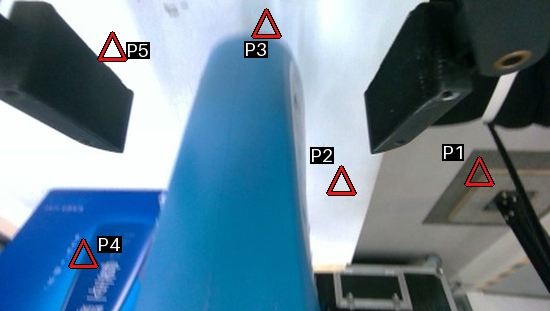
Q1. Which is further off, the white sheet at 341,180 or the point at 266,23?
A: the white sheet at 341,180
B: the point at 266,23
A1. A: the white sheet at 341,180

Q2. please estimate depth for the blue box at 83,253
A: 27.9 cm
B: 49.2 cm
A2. A: 27.9 cm

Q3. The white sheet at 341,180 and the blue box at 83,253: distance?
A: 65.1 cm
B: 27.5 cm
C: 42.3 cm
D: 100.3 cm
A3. B: 27.5 cm

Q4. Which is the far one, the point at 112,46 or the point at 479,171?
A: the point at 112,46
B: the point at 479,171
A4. B: the point at 479,171

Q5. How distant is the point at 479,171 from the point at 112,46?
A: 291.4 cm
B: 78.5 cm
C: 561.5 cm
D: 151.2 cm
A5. D: 151.2 cm

